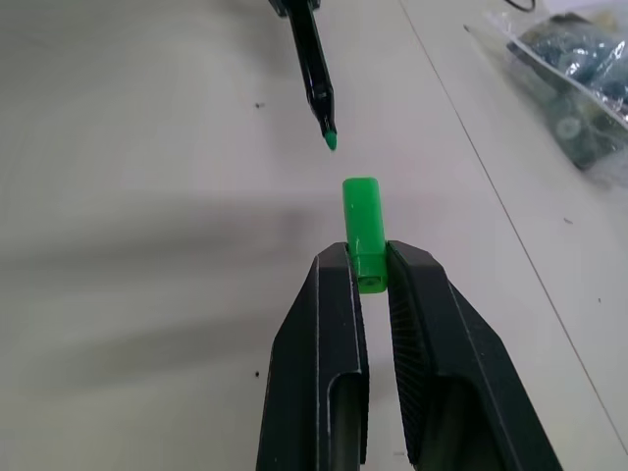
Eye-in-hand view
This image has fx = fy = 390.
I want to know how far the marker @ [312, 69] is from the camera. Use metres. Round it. It's about 0.18 m away.
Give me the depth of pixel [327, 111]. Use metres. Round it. Close to 0.17 m.
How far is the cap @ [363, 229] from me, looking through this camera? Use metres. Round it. Depth: 0.10 m.
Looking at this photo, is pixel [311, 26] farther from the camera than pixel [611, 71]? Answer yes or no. no
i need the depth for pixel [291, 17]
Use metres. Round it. Maybe 0.19 m.
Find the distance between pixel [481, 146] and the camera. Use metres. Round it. Estimated at 0.33 m.
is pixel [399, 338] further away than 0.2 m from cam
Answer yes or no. no
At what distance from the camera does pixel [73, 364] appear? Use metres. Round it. That's 0.12 m.
